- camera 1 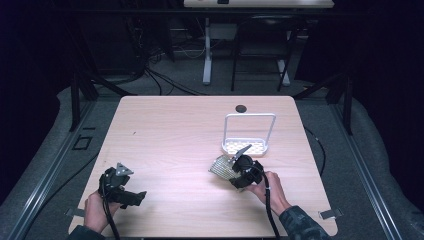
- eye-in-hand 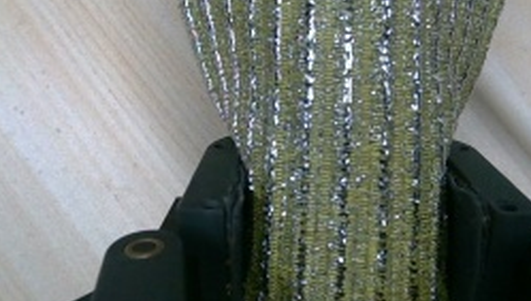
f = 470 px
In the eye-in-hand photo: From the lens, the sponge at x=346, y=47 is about 7.2 centimeters away.
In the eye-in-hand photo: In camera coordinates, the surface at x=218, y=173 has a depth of 8.6 centimeters.
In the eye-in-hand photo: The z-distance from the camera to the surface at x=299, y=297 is 7.8 centimeters.
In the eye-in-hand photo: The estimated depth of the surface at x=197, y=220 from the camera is 7.4 centimeters.
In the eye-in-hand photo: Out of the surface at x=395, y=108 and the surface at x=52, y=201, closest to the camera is the surface at x=395, y=108.
